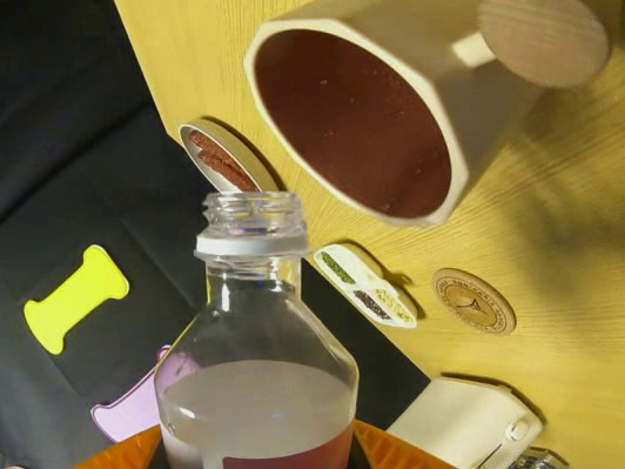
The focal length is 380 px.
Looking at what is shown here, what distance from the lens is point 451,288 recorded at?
38.2 centimetres

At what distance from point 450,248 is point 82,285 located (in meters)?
0.79

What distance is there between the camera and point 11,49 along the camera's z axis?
57.0 centimetres

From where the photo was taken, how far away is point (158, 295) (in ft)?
2.53

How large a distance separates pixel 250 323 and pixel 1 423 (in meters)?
1.06

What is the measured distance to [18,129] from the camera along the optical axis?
729mm

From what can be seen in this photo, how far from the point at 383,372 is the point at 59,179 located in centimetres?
98.3

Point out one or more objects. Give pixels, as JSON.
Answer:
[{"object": "white cup", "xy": [394, 112]}, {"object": "clear glass bottle", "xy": [255, 404]}]

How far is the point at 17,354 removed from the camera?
2.283 feet

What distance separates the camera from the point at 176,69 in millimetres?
455

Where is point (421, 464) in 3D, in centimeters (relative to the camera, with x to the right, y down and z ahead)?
(3.8, 8.4, 10.1)

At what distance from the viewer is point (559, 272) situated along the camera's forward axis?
0.25m

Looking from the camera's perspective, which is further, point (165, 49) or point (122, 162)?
point (122, 162)

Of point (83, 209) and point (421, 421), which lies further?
point (83, 209)

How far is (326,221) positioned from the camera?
54.3 centimetres

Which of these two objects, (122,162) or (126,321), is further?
(122,162)

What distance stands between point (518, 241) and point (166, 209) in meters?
0.77

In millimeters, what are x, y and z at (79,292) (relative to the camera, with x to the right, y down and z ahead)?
(-536, 144, 764)
